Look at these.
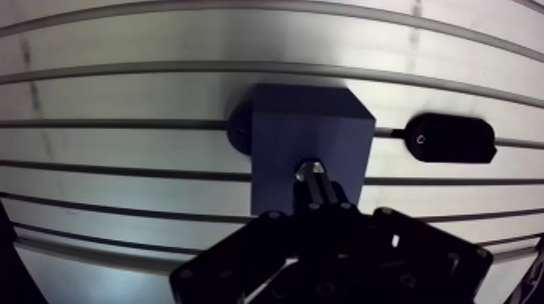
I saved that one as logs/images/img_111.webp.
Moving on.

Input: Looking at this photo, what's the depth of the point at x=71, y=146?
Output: Close to 26.8 cm.
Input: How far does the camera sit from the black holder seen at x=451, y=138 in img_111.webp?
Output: It's 24.3 cm away.
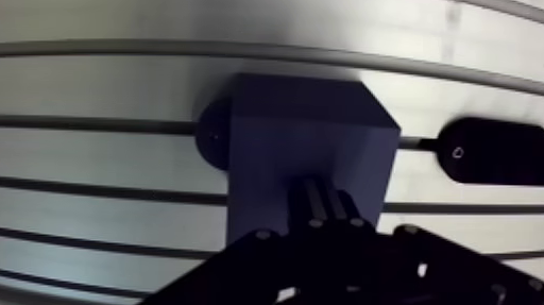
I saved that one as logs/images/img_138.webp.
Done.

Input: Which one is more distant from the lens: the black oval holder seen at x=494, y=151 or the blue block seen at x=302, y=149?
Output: That's the black oval holder.
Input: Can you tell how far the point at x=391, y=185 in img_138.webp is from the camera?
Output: About 26.9 cm.
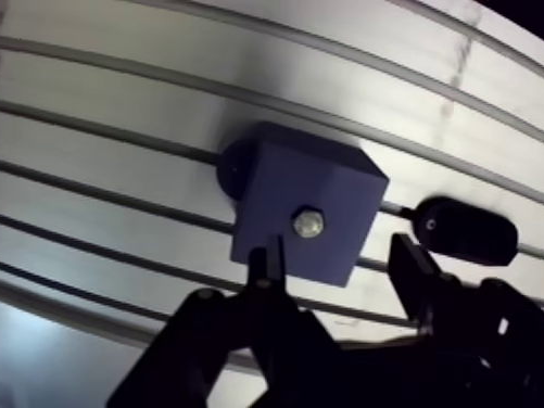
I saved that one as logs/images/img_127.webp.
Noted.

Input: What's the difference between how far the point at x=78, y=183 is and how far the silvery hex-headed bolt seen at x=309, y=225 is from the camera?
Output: Just about 7.0 cm.
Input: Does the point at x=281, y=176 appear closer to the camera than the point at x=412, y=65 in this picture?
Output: Yes.
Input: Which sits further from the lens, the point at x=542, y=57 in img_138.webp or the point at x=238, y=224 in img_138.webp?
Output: The point at x=542, y=57 in img_138.webp is farther.
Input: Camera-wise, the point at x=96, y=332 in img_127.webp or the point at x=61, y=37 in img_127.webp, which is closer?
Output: The closer one is the point at x=61, y=37 in img_127.webp.
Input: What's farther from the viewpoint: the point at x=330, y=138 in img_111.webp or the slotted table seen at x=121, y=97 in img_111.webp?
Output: The slotted table seen at x=121, y=97 in img_111.webp is further away.
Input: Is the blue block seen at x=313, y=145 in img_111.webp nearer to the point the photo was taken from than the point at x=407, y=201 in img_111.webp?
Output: Yes.
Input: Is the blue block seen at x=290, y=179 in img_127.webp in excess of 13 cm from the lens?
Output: Yes.
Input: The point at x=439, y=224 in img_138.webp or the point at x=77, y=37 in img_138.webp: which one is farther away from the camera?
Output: My answer is the point at x=439, y=224 in img_138.webp.
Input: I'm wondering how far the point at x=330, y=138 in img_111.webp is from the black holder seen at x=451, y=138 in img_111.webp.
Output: Somewhere around 14.3 cm.
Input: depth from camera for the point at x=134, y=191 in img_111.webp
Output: 29.0 cm from the camera.
